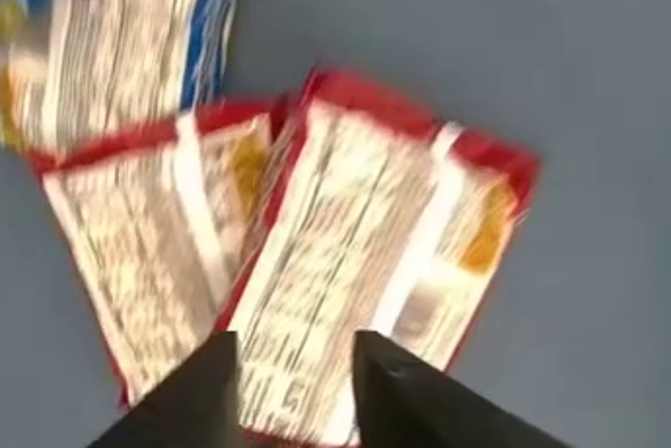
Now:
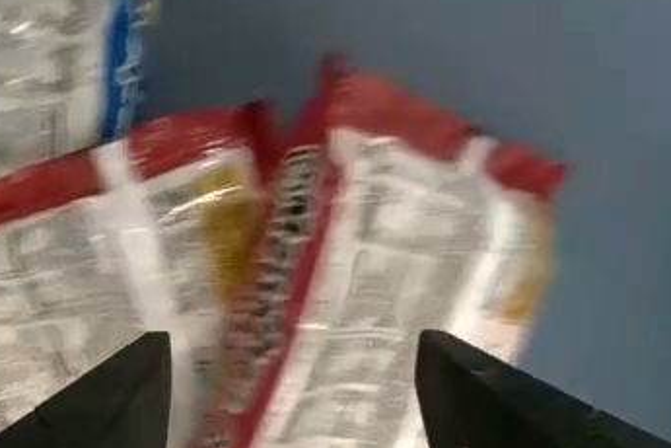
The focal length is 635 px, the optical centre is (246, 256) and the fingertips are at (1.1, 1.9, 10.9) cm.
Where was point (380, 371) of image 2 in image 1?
[334, 273]
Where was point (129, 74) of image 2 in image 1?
[199, 71]
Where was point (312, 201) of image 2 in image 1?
[286, 150]
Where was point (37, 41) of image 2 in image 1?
[149, 50]
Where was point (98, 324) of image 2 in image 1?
[167, 230]
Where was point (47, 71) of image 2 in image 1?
[153, 68]
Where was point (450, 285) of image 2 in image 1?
[399, 223]
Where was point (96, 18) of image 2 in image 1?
[182, 36]
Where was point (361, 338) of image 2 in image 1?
[318, 243]
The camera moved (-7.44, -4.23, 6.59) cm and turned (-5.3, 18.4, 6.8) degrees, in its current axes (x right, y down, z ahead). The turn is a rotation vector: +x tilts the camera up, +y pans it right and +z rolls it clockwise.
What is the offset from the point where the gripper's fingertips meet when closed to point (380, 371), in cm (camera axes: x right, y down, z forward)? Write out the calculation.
Same point in image 1: (334, 273)
Lens distortion: small
Without the rotation = (334, 273) rotated by (5.3, -18.4, -6.8) degrees = (126, 215)
Shift in x = 126 - 380 = -254 px
Pixels from centre = 126 - 246 = -120 px
Depth = (focal length × move right - pixels from centre × move ahead) / shift = (635 × (-7.44) - (-120) × 6.59) / (-254) = (-4724.4 - (-790.8)) / (-254) = -3933.6 / (-254) = 15.5 cm
Right of the camera = (x - centre x) × depth / focal length = (380 - 246) × 15.5 / 635 = 3.3 cm
Down from the camera = (y - centre y) × depth / focal length = (371 - 256) × 15.5 / 635 = 2.8 cm
Offset = (right, down, depth) - fingertips = (3.3, 2.8, 15.5) - (1.1, 1.9, 10.9) = (2.2, 0.9, 4.6) cm
Between the fingers? no
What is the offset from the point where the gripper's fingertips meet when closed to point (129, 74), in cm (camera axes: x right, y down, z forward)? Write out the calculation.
Same point in image 1: (199, 71)
Lens distortion: small
Without the rotation = (199, 71) rotated by (5.3, -18.4, -6.8) degrees = (-53, 6)
Shift in x = -53 - 129 = -182 px
Pixels from centre = -53 - 246 = -299 px
Depth = (focal length × move right - pixels from centre × move ahead) / shift = (635 × (-7.44) - (-299) × 6.59) / (-182) = (-4724.4 - (-1970.41)) / (-182) = -2753.99 / (-182) = 15.1 cm
Right of the camera = (x - centre x) × depth / focal length = (129 - 246) × 15.1 / 635 = -2.8 cm
Down from the camera = (y - centre y) × depth / focal length = (74 - 256) × 15.1 / 635 = -4.3 cm
Offset = (right, down, depth) - fingertips = (-2.8, -4.3, 15.1) - (1.1, 1.9, 10.9) = (-3.9, -6.2, 4.2) cm
Between the fingers? no
